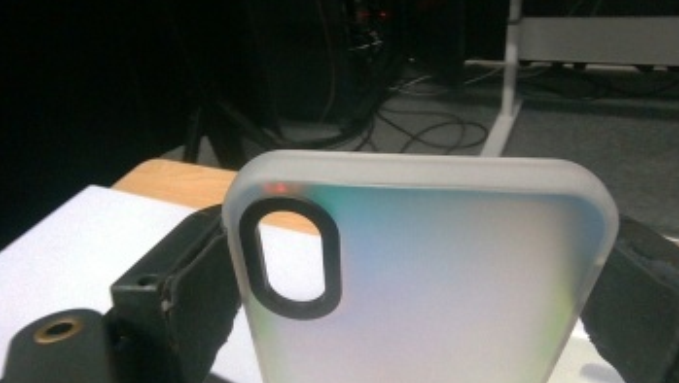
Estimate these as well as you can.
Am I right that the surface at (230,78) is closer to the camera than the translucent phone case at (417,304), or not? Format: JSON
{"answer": false}

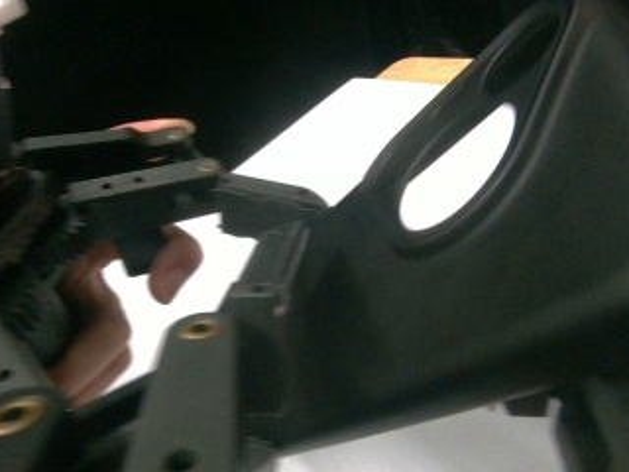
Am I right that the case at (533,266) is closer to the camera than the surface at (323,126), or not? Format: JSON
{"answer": true}

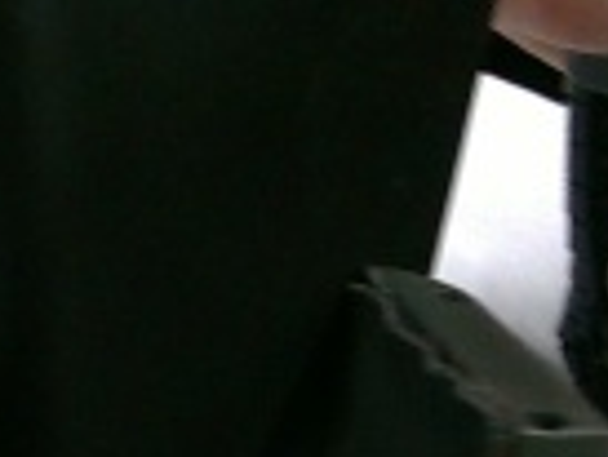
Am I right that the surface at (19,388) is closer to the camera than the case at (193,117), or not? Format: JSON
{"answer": true}

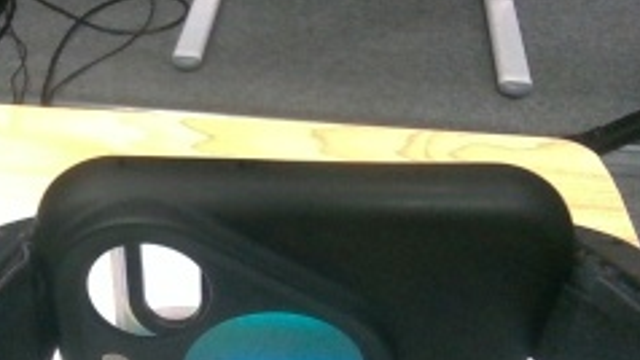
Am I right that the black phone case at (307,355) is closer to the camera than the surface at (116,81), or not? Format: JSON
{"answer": true}

